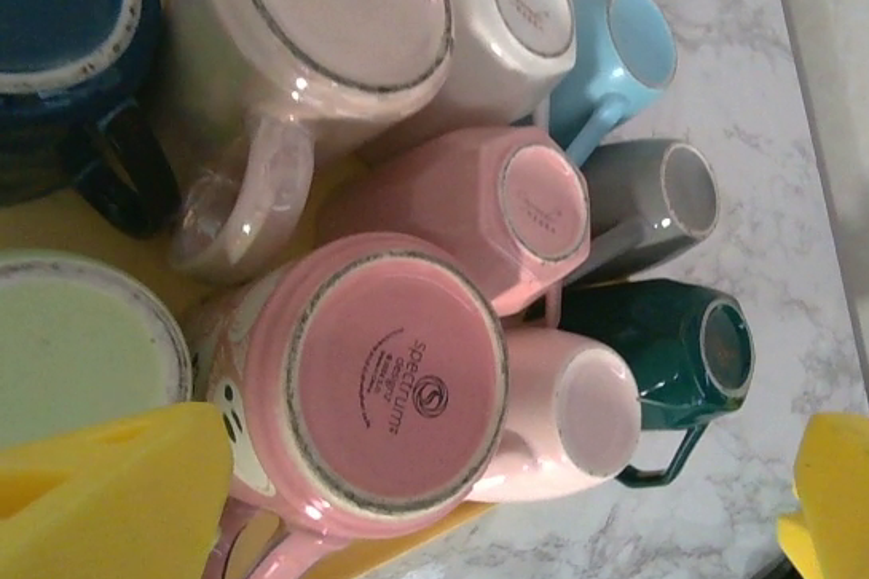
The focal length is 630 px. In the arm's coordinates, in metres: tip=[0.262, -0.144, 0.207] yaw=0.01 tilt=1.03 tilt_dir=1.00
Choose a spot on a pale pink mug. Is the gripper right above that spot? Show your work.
Pale pink mug: at (342, 385)
Spot straight below the gripper: (297, 432)
Offset right in the picture ≈ 0.012 m
Offset up in the picture ≈ 0.012 m
Picture right, in the arm's axes = (cos(yaw), sin(yaw)) = (cos(0.01), sin(0.01)) = (1.000, 0.010)
Picture up, in the arm's axes = (-sin(yaw), cos(yaw)) = (-0.010, 1.000)
Move = offset right · picture right + offset up · picture up = 0.012 · (1.000, 0.010) + 0.012 · (-0.010, 1.000) = (0.012, 0.012) m
New position = tip + move = (0.262, -0.144) + (0.012, 0.012) = (0.274, -0.132) m
Distance to move = √(0.012² + 0.012²) = 0.017 m
Lined up (within 0.02 m)? 0.017 < 0.02, so yes
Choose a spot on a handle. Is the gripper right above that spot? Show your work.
Handle: at (139, 208)
Spot straight below the gripper: (297, 432)
Offset right in the picture ≈ -0.027 m
Offset up in the picture ≈ 0.075 m
Picture right, in the arm's axes = (cos(yaw), sin(yaw)) = (cos(0.01), sin(0.01)) = (1.000, 0.010)
Picture up, in the arm's axes = (-sin(yaw), cos(yaw)) = (-0.010, 1.000)
Move = offset right · picture right + offset up · picture up = -0.027 · (1.000, 0.010) + 0.075 · (-0.010, 1.000) = (-0.028, 0.075) m
New position = tip + move = (0.262, -0.144) + (-0.028, 0.075) = (0.234, -0.069) m
Distance to move = √((-0.028)² + 0.075²) = 0.080 m
Lined up (within 0.02 m)? 0.080 ≥ 0.02, so no
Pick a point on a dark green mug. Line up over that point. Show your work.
Dark green mug: at (681, 335)
Spot straight below the gripper: (297, 432)
Offset right in the picture ≈ 0.183 m
Offset up in the picture ≈ 0.043 m
Picture right, in the arm's axes = (cos(yaw), sin(yaw)) = (cos(0.01), sin(0.01)) = (1.000, 0.010)
Picture up, in the arm's axes = (-sin(yaw), cos(yaw)) = (-0.010, 1.000)
Move = offset right · picture right + offset up · picture up = 0.183 · (1.000, 0.010) + 0.043 · (-0.010, 1.000) = (0.183, 0.045) m
New position = tip + move = (0.262, -0.144) + (0.183, 0.045) = (0.445, -0.099) m
Distance to move = √(0.183² + 0.045²) = 0.188 m
Lined up already (within 0.02 m)? 0.188 ≥ 0.02, so no
